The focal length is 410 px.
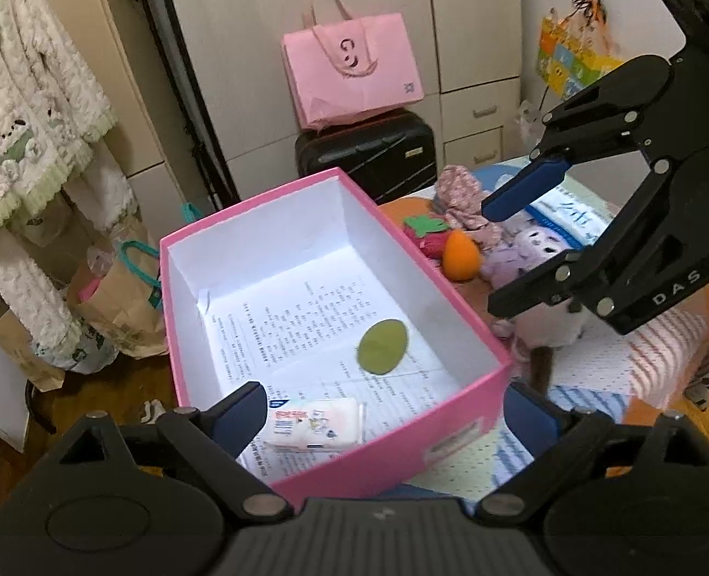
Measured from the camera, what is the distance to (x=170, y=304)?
0.330m

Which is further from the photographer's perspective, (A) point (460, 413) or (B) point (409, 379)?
(B) point (409, 379)

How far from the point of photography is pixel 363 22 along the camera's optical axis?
2.898 ft

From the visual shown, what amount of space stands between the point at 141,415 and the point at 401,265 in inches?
43.67

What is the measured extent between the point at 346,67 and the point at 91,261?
0.867 meters

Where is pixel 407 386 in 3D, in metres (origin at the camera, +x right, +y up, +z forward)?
(0.046, -0.087, 0.352)

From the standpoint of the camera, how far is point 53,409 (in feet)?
3.893

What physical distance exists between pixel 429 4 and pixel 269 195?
95.6 cm

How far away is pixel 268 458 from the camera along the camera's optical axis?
1.052 ft

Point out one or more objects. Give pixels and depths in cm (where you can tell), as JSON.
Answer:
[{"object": "orange sponge", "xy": [460, 255], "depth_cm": 41.4}, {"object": "pink bag", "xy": [352, 72], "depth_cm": 92.3}, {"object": "pink box", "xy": [435, 436], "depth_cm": 24.8}, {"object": "hanging fleece robe", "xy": [11, 119]}, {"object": "purple plush", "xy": [524, 253], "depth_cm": 39.8}, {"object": "tissue pack", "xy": [315, 425], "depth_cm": 31.7}]

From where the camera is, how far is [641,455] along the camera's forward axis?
68mm

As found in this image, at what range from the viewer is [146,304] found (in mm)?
1005

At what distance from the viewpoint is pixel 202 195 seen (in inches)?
52.48

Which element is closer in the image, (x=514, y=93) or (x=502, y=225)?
(x=502, y=225)

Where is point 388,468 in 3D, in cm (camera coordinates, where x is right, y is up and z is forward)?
(2.1, -12.0, 25.2)

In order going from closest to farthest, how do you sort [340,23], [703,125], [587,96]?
[703,125], [587,96], [340,23]

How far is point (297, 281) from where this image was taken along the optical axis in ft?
1.536

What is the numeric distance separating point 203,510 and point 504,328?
0.360 metres
